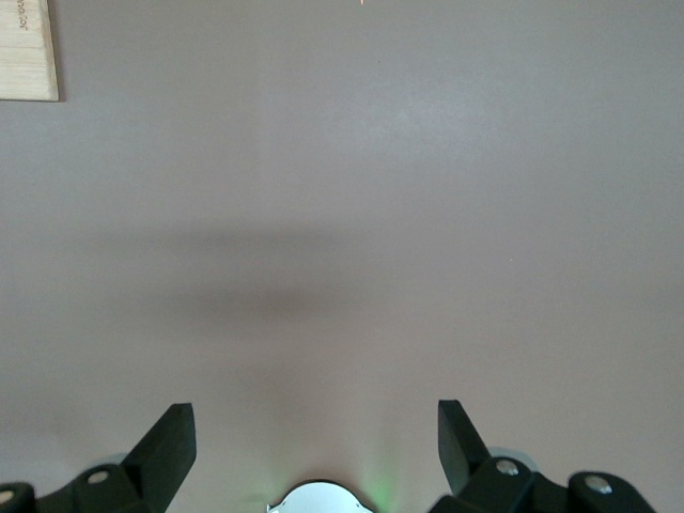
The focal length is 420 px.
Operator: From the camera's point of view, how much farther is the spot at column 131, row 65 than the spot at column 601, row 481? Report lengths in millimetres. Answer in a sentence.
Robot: The depth of the spot at column 131, row 65 exceeds that of the spot at column 601, row 481 by 460 millimetres.
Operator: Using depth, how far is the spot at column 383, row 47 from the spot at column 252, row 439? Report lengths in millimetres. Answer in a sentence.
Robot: The straight-line distance between the spot at column 383, row 47 and the spot at column 252, row 439 is 632 millimetres.
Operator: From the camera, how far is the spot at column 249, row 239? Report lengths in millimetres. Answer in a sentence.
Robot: The camera is separated from the spot at column 249, row 239 by 607 millimetres.
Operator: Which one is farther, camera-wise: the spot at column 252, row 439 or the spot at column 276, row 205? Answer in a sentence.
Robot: Looking at the spot at column 252, row 439 and the spot at column 276, row 205, the one further back is the spot at column 252, row 439.
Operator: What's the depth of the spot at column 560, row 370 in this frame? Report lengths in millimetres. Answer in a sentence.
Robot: The depth at the spot at column 560, row 370 is 646 millimetres.
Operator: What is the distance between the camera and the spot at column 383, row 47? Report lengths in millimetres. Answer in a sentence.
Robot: The camera is separated from the spot at column 383, row 47 by 544 millimetres.
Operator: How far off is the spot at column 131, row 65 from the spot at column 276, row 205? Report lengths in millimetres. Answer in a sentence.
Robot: As the crow flies, the spot at column 276, row 205 to the spot at column 131, row 65 is 268 millimetres.
